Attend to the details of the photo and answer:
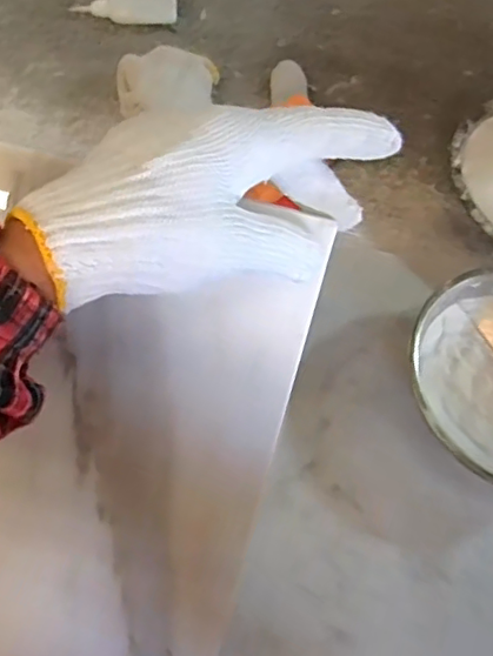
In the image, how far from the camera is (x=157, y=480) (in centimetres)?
35.9

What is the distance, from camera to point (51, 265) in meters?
0.234

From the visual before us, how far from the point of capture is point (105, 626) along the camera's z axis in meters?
0.392

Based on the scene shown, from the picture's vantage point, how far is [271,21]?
2.016 ft

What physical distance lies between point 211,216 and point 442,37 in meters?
0.479

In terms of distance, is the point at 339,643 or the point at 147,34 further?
the point at 147,34

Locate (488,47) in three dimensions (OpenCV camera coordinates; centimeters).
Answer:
(22.9, -26.6, 61.7)

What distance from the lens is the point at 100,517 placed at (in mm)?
368

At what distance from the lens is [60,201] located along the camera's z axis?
23.8 cm

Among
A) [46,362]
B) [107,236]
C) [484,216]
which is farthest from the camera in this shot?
[484,216]

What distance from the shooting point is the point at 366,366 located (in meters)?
0.484

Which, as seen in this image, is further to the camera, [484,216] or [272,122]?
[484,216]

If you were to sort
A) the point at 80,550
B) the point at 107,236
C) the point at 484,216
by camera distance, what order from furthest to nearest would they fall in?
1. the point at 484,216
2. the point at 80,550
3. the point at 107,236

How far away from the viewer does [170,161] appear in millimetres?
249

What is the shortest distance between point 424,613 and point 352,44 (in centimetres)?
47.6

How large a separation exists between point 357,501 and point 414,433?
0.063 metres

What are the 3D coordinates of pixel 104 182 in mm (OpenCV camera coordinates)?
(-54, -55, 244)

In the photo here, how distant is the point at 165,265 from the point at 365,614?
0.936ft

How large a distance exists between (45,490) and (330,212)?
213mm

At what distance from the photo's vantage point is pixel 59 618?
39.0cm

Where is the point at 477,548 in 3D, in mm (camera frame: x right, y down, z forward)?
(146, 138, 453)

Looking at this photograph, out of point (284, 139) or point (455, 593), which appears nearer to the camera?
point (284, 139)

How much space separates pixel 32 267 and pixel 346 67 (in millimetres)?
464
